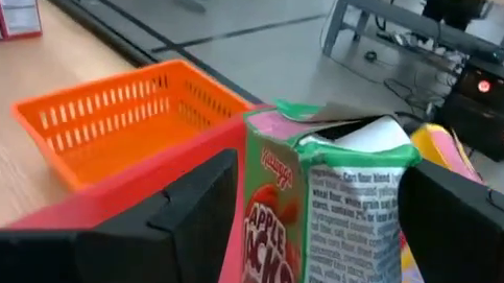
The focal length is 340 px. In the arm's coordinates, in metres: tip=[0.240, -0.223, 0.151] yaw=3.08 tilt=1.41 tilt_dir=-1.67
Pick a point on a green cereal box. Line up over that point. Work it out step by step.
Green cereal box: at (331, 152)
Going straight down, the gripper lands at: (310, 161)
Offset right in the image ≈ -0.002 m
Offset up in the image ≈ -0.022 m, after correcting for the viewing angle (in raw pixels, the point is above the landing spot)
Image right, in the arm's axes = (cos(yaw), sin(yaw)) = (cos(3.08), sin(3.08)) = (-0.998, 0.062)
Image up, in the arm's axes = (-sin(yaw), cos(yaw)) = (-0.062, -0.998)
Move = offset right × image right + offset up × image up = -0.002 × (-0.998, 0.062) + (-0.022) × (-0.062, -0.998) = (0.003, 0.022) m
New position = tip + move = (0.240, -0.223) + (0.003, 0.022) = (0.243, -0.201) m
Length of the move = √(0.003² + 0.022²) = 0.022 m
Lined up before moving (within 0.02 m)? 0.022 ≥ 0.02, so no
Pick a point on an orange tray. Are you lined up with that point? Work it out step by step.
Orange tray: at (99, 125)
Going straight down, the gripper lands at: (310, 161)
Offset right in the image ≈ -0.145 m
Offset up in the image ≈ 0.163 m
Image right, in the arm's axes = (cos(yaw), sin(yaw)) = (cos(3.08), sin(3.08)) = (-0.998, 0.062)
Image up, in the arm's axes = (-sin(yaw), cos(yaw)) = (-0.062, -0.998)
Move = offset right × image right + offset up × image up = -0.145 × (-0.998, 0.062) + 0.163 × (-0.062, -0.998) = (0.135, -0.172) m
New position = tip + move = (0.240, -0.223) + (0.135, -0.172) = (0.375, -0.395) m
Length of the move = √(0.135² + (-0.172)²) = 0.219 m
Lined up (within 0.02 m)? 0.219 ≥ 0.02, so no
